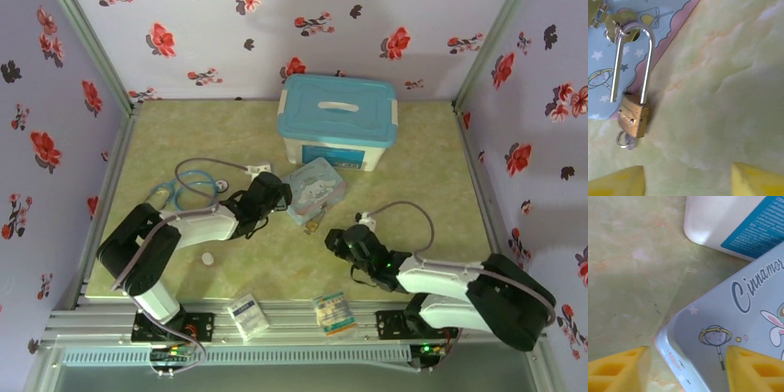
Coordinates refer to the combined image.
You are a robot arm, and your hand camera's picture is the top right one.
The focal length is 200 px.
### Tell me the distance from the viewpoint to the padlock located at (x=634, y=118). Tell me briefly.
I'd say 147 mm.

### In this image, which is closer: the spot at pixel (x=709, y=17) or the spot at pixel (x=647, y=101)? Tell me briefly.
The spot at pixel (x=709, y=17) is nearer.

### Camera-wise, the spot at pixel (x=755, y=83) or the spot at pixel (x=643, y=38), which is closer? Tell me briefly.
Looks like the spot at pixel (x=755, y=83).

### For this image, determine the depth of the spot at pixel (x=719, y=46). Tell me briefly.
I'd estimate 128 mm.

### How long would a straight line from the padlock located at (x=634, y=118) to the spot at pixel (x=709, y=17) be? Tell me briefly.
Best guess: 90 mm.

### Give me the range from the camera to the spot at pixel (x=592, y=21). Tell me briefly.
That's 108 mm.

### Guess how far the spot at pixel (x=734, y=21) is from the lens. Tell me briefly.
Estimated at 124 mm.

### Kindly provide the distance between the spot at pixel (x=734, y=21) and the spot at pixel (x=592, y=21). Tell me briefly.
Close to 84 mm.

